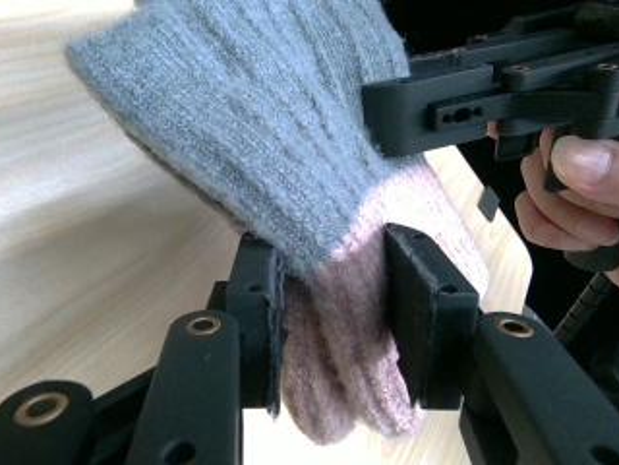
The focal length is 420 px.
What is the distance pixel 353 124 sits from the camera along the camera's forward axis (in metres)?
0.123

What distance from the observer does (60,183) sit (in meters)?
0.172

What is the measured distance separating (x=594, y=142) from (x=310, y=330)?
0.402 feet

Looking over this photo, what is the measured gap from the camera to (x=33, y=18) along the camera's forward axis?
0.192m

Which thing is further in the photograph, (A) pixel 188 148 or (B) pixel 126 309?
(B) pixel 126 309

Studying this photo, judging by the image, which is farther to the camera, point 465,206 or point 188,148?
point 465,206

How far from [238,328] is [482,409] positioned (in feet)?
0.138

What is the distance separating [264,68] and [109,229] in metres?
0.117

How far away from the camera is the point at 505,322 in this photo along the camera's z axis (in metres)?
0.069

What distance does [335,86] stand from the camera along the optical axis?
11.7 cm

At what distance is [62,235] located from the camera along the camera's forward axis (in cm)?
16.5

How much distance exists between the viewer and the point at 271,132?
93mm

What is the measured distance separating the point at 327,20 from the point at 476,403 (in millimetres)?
105

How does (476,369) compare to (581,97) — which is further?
(581,97)

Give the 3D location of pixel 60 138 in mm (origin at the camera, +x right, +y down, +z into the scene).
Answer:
(-109, -41, 179)

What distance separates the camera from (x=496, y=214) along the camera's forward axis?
42.9 centimetres

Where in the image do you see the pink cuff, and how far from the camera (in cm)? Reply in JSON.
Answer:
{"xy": [341, 330], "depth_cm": 9.1}

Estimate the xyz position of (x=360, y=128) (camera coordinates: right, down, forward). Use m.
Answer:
(0.015, -0.031, 0.128)
